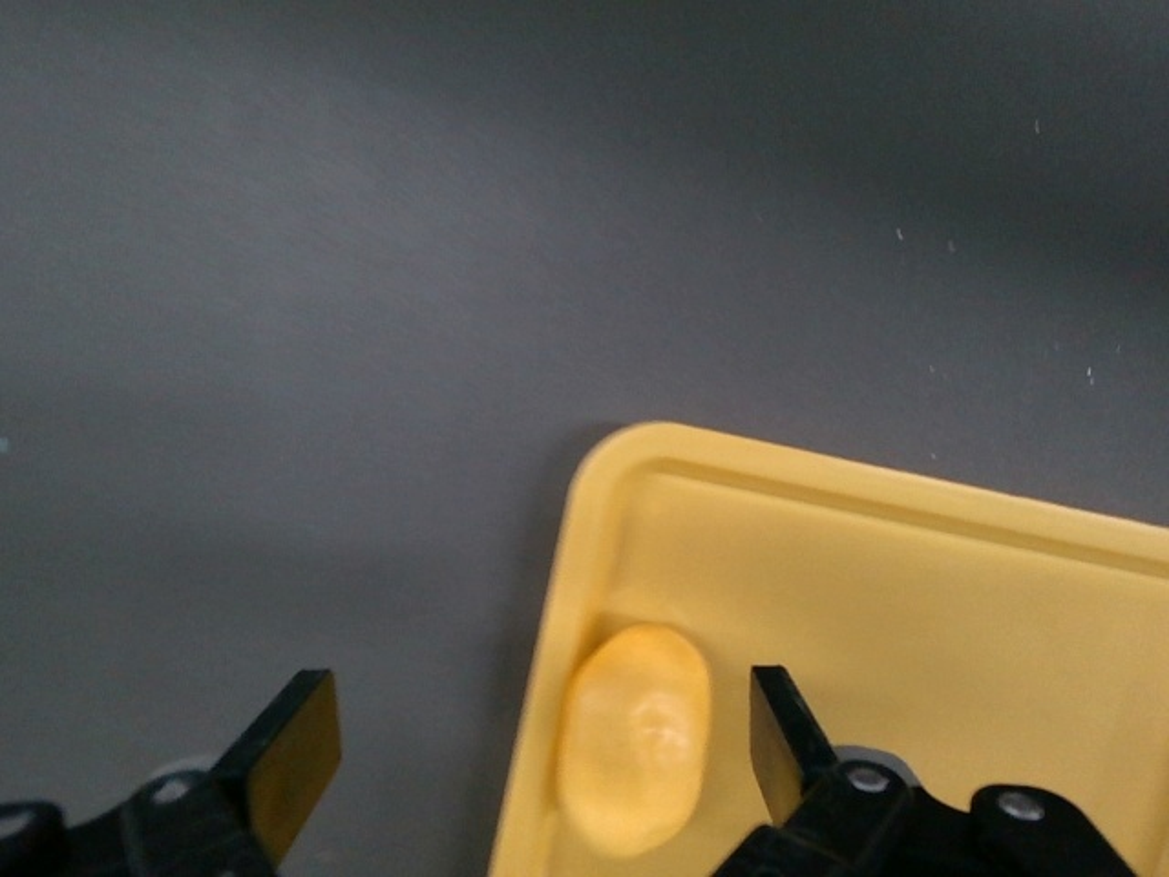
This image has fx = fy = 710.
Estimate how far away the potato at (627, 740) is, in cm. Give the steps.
Actual span: about 5.9 cm
Edges: (559, 732), (708, 751)
Span in pixels = sqrt((708 - 559)^2 + (751 - 732)^2) = 150 px
Depth = focal length * actual span / span in pixels = 710 * 5.9 / 150 = 27.9 cm
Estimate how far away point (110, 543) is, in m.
0.315
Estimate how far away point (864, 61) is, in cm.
29.4
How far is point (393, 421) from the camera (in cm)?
30.9
